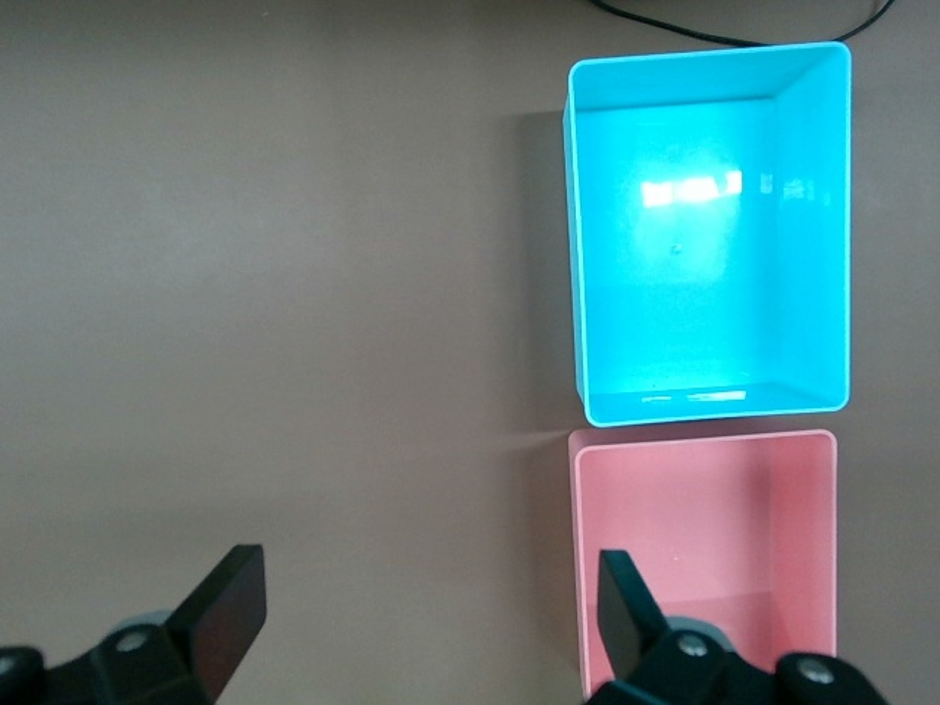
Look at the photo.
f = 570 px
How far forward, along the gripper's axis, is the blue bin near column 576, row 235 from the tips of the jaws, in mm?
368 mm
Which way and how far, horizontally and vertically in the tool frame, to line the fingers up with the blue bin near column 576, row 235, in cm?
Right: 10.7 cm / up: 12.6 cm
